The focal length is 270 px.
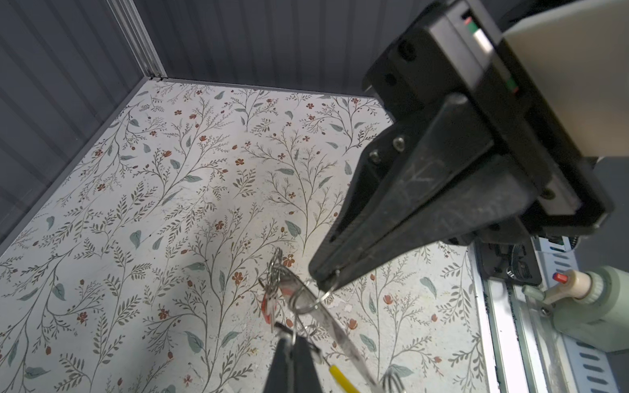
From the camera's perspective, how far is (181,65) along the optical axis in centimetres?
68.8

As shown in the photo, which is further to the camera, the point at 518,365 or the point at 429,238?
the point at 518,365

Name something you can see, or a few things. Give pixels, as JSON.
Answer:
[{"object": "orange-red plastic tag", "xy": [267, 309]}]

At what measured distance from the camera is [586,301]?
0.999 ft

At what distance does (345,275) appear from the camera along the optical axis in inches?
4.03

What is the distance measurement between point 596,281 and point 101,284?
0.601 metres

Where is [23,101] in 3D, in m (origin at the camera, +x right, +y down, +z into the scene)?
(-0.508, -0.156, 0.426)

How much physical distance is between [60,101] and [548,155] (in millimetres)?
715

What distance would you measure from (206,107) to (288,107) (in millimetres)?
184

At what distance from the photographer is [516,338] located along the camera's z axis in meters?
0.347

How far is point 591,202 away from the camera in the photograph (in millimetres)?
112

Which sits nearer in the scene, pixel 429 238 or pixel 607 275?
pixel 429 238

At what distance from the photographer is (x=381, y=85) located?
0.441ft

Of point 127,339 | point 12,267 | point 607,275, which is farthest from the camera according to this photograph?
point 12,267

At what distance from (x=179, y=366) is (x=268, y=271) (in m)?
0.153

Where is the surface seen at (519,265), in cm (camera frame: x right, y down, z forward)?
(26.7, 8.4, 38.2)

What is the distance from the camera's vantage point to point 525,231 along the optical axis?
0.126 meters

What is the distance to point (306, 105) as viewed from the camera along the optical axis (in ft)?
1.919
